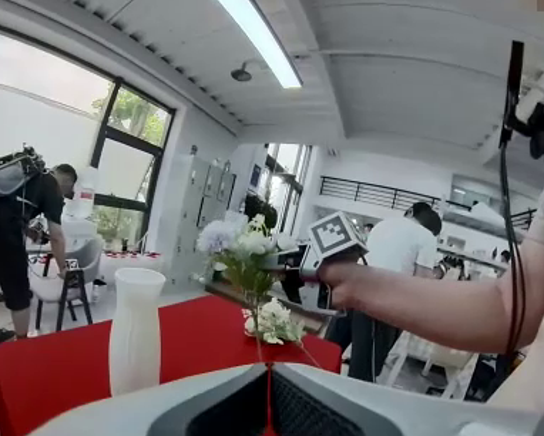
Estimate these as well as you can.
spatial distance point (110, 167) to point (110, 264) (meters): 1.26
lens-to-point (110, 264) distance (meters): 2.06
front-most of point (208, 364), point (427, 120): point (208, 364)
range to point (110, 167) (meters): 2.43
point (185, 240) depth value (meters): 2.76
